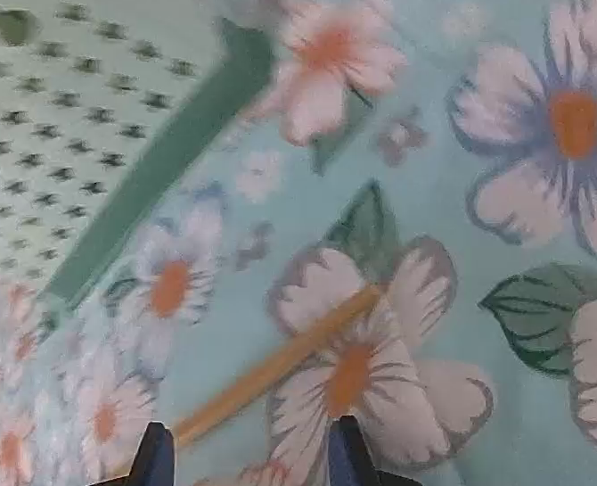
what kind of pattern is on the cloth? large flowers with leaves
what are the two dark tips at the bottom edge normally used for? they're gripper fingers, used for grasping and picking things up.
whats closer to the camera the chopstick at (282, 361) or the basket at (50, 111) the chopstick
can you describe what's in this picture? a thin wooden stick lies on a light blue floral cloth near a green object with rows of small dark marks, with two dark gripper tips at the bottom edge.
